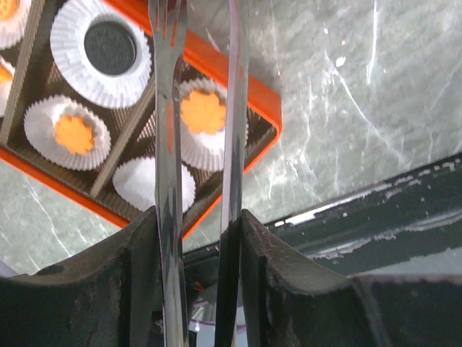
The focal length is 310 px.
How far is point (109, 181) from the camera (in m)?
0.341
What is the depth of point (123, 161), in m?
0.330
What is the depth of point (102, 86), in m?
0.300
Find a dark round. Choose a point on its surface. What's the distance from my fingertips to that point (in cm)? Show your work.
Where the fingertips would meet: pixel (200, 212), depth ≈ 14.9 cm
Dark round: pixel (108, 39), depth ≈ 27.0 cm
Ahead = object depth − fingertip depth = 27.0 − 14.9 = 12.1 cm
Right of the fingertips ≈ -8.5 cm
Down from the fingertips ≈ -13.6 cm
Straight-line distance = √(ahead² + right² + down²) = √(12.1² + (-8.5)² + (-13.6)²) = 20.1 cm
